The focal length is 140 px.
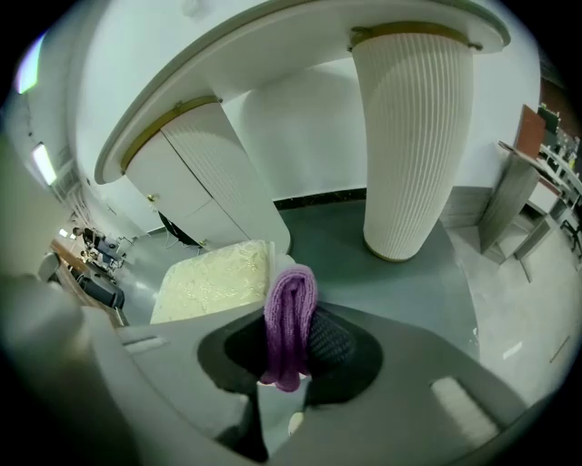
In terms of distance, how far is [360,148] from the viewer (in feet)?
1.865

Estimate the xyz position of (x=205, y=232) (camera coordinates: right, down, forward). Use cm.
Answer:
(-28.4, 0.1, 41.7)

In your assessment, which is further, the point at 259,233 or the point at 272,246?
the point at 259,233

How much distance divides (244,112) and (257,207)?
1.629 ft

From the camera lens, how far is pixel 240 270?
22.5 cm

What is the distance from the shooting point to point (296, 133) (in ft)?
1.891

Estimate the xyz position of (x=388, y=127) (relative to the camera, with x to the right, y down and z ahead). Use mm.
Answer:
(218, -231, 221)

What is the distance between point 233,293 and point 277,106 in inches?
28.45

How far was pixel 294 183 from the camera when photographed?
31.76 inches

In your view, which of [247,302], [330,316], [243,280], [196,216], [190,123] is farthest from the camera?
[196,216]

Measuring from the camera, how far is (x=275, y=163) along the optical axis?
0.723 meters

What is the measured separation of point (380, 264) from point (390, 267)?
0.046 metres

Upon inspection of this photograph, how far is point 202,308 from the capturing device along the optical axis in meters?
0.196

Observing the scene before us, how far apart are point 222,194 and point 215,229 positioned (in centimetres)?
12.4

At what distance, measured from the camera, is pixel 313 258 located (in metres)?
0.677

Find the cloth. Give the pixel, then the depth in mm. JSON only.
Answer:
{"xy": [291, 310], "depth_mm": 87}

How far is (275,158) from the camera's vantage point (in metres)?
0.701

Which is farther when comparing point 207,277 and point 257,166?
point 257,166
